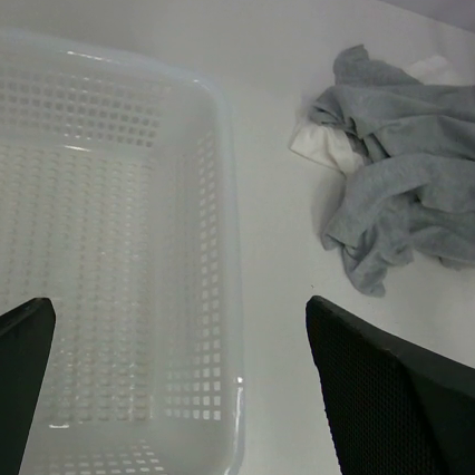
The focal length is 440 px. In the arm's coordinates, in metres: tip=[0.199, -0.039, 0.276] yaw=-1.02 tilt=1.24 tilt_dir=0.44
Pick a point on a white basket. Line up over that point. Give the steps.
White basket: pixel (45, 166)
Going straight down, the gripper lands at: (89, 371)
Error right in the image ≈ -0.059 m
Error up in the image ≈ 0.193 m
Image right, in the arm's axes = (cos(yaw), sin(yaw)) = (cos(-1.02), sin(-1.02)) = (0.523, -0.852)
Image up, in the arm's axes = (-sin(yaw), cos(yaw)) = (0.852, 0.523)
Move = error right × image right + error up × image up = -0.059 × (0.523, -0.852) + 0.193 × (0.852, 0.523) = (0.134, 0.151) m
New position = tip + move = (0.199, -0.039) + (0.134, 0.151) = (0.333, 0.112) m
Length of the move = √(0.134² + 0.151²) = 0.202 m
Already lined up (within 0.02 m)? 0.202 ≥ 0.02, so no
